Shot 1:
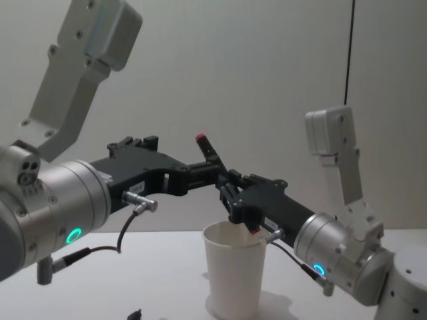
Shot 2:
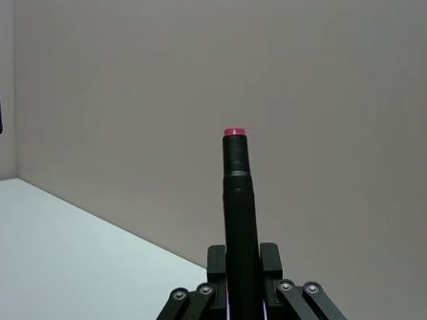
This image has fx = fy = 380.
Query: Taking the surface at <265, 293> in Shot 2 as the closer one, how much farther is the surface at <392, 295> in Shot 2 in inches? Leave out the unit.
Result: 10.6
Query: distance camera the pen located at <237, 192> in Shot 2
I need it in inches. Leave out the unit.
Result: 6.2
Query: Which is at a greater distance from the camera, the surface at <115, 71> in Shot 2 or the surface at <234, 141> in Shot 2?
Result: surface at <115, 71> in Shot 2
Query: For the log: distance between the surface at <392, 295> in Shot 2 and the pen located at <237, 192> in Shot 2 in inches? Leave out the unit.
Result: 13.7
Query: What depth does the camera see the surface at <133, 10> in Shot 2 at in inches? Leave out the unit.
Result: 22.7
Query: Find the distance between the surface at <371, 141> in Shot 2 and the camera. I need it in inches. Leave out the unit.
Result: 16.1
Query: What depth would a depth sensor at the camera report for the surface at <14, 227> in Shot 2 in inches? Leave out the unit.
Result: 23.2
